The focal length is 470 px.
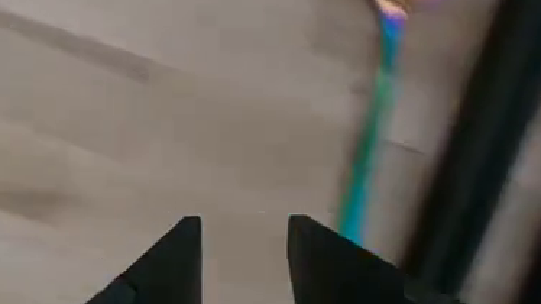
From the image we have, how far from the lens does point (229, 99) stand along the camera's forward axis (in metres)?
0.190

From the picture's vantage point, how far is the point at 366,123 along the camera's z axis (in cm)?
20.1

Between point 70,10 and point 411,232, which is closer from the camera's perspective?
point 70,10

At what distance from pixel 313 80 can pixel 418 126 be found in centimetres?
4.8

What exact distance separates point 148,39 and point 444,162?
132mm

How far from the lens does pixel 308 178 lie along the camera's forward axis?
0.655 feet

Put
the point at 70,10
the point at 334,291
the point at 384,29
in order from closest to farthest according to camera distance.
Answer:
the point at 334,291 → the point at 70,10 → the point at 384,29

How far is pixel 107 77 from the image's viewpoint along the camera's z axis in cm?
18.0

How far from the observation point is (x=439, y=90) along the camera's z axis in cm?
20.4

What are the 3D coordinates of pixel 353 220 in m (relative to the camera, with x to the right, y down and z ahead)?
(0.034, 0.029, 0.205)

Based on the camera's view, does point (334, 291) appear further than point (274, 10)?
No

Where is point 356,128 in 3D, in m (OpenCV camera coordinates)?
(0.034, -0.010, 0.200)

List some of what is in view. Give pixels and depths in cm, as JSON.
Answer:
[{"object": "blue-handled spoon", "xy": [378, 106], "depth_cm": 20.1}]

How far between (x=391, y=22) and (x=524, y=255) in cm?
11.5

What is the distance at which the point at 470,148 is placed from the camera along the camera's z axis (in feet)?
0.653

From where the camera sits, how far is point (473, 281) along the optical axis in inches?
8.37

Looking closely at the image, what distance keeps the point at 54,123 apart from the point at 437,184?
0.160 m

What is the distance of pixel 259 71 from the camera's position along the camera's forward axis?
0.191 metres
